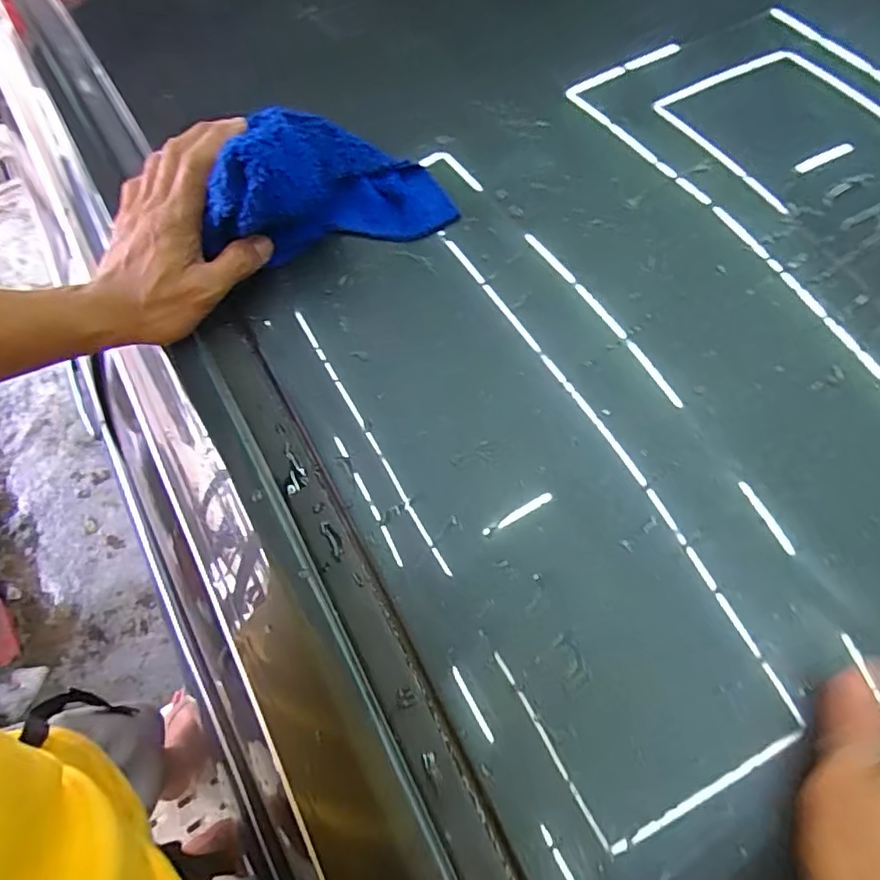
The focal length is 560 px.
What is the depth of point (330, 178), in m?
0.377
